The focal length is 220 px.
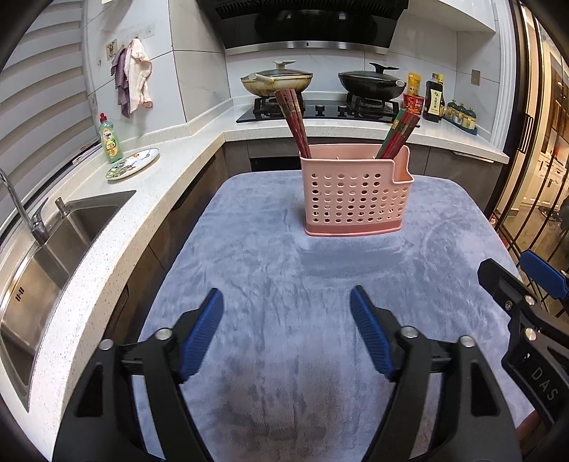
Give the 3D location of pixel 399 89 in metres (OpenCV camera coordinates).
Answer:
(0.496, -0.611, 0.706)

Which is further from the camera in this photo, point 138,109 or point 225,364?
point 138,109

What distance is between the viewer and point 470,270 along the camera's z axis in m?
0.280

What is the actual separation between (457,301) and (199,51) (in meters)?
1.171

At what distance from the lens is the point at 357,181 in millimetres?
305

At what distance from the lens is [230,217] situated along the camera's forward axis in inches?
17.56

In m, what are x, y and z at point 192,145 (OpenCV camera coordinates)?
(-0.303, -0.278, 0.632)

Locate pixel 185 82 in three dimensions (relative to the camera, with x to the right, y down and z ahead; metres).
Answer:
(-0.379, -0.560, 0.627)

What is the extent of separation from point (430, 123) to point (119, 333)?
1.333m

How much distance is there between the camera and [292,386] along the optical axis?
20.6 centimetres

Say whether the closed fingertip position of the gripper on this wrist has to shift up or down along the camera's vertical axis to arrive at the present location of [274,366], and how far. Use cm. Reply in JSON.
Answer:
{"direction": "down", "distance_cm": 12.9}

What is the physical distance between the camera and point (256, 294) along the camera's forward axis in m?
0.306

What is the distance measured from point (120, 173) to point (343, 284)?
0.684 meters

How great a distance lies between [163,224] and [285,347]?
0.361 m

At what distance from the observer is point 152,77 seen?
1.804ft

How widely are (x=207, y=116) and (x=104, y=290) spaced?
84.3cm

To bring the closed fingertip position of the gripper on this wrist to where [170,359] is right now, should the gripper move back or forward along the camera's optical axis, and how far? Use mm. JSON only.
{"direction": "back", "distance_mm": 70}

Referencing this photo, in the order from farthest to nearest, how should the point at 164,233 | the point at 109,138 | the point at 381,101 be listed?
the point at 381,101 > the point at 109,138 > the point at 164,233

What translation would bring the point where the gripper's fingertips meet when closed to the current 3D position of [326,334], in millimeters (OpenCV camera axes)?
(53, 97, 121)

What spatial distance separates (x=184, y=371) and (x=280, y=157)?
0.793 metres

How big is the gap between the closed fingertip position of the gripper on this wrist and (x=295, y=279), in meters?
0.195

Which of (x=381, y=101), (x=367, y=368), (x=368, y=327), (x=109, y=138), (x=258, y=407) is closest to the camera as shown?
(x=368, y=327)

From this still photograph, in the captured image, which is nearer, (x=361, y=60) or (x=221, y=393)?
(x=221, y=393)

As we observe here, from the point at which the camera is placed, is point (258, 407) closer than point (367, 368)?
Yes

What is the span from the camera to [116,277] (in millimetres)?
267

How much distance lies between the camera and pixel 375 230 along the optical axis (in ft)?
1.224

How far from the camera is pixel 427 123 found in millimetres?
797
